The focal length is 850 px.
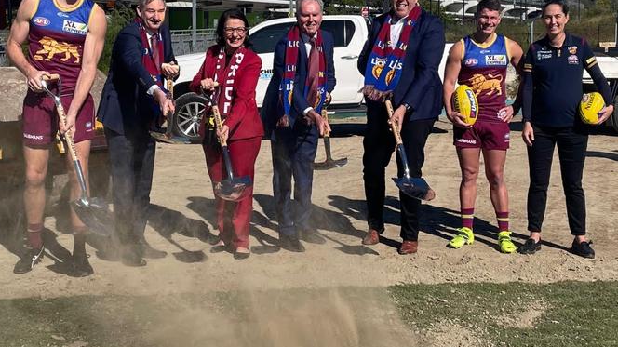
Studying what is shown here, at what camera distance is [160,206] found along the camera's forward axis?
26.8ft

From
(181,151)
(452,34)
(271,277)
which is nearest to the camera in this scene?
(271,277)

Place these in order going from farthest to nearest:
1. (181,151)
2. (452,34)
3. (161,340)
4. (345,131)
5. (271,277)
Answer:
(452,34) > (345,131) > (181,151) > (271,277) > (161,340)

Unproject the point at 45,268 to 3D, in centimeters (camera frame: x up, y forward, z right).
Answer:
(-65, 596, -182)

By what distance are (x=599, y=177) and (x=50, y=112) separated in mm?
6627

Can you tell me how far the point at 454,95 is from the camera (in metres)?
6.24

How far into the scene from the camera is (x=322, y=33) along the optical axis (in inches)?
251

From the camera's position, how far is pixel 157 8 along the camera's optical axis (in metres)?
5.97

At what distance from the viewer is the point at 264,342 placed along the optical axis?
4441 mm

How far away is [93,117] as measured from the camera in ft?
19.4

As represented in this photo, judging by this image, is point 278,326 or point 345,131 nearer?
point 278,326

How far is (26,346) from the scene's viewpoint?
4429 mm

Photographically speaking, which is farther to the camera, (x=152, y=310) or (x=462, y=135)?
(x=462, y=135)

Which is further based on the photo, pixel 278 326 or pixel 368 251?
pixel 368 251

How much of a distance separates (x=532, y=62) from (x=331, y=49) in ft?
4.92

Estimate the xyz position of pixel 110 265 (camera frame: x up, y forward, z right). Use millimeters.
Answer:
(-639, 6034, -1386)

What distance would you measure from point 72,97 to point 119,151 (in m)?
0.57

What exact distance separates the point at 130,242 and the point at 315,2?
2.19 metres

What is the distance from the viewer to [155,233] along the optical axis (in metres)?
7.13

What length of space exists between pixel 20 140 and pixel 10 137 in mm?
89

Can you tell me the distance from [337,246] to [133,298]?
1.88 meters

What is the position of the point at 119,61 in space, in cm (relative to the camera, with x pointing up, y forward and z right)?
(78, 590, -131)

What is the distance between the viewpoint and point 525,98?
20.6 feet
